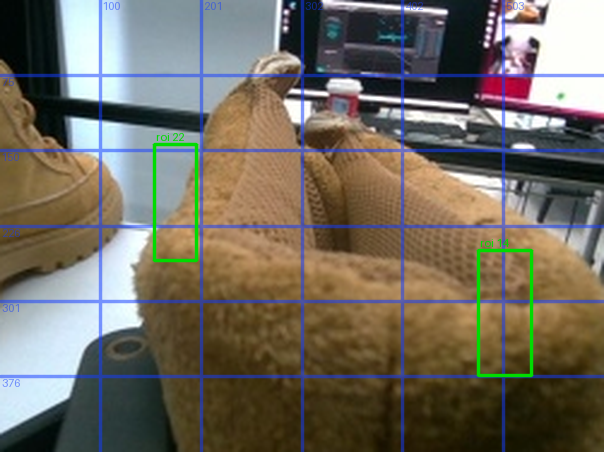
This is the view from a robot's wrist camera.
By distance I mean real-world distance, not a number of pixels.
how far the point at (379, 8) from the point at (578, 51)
As the crow flies, the point at (379, 8) to the point at (578, 51) is 57cm.

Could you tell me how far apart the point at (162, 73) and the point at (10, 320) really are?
A string stretched from the point at (162, 73) to the point at (10, 320) would measure 151cm.

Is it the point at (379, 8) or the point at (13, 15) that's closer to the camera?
Comparing how far the point at (379, 8) and the point at (13, 15) are from the camera, the nearer is the point at (13, 15).

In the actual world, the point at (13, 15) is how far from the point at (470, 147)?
The point at (13, 15) and the point at (470, 147) are 114cm apart.

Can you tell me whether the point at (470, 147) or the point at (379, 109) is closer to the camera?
Between the point at (379, 109) and the point at (470, 147), the nearer to the camera turns out to be the point at (470, 147).

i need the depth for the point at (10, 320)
The camera is separated from the point at (10, 320) by 31cm.

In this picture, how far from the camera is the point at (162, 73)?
Seen from the camera, the point at (162, 73) lies at a depth of 168cm.

